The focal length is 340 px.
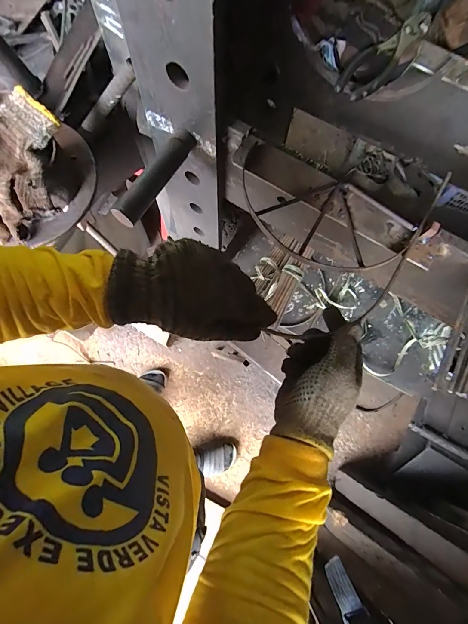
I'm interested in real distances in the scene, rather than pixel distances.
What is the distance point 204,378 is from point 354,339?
101.6 cm

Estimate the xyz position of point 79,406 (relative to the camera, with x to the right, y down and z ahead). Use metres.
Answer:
(-0.129, 0.080, 0.279)

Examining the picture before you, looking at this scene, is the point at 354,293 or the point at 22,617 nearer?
the point at 22,617

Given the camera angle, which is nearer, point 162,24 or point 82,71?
point 162,24

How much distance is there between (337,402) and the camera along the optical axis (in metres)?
0.320

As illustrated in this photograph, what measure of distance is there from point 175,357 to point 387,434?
0.855m

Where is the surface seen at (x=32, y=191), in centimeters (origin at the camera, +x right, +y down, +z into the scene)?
(-27.2, -16.3, 45.6)

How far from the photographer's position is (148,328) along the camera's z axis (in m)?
1.341

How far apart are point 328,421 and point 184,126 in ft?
1.395

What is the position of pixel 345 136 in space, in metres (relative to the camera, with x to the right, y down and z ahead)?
(0.503, -0.791, 1.537)

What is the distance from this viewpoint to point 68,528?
0.197 m

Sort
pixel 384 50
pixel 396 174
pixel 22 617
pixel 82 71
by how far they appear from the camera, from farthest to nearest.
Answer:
pixel 396 174
pixel 82 71
pixel 384 50
pixel 22 617

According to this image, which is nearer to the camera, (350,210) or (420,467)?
(350,210)

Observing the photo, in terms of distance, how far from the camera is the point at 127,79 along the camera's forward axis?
453mm

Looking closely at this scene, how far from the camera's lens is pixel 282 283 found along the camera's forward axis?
97.2 centimetres

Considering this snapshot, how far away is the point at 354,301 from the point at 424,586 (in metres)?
0.704

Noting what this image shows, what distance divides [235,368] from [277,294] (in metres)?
0.475

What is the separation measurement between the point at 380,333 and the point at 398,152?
0.493m

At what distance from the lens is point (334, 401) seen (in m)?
0.319

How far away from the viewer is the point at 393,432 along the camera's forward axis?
4.104 feet

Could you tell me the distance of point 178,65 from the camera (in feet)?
1.278

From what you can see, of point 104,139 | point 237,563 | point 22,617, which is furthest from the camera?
point 104,139

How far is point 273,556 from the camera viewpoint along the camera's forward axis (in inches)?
11.02
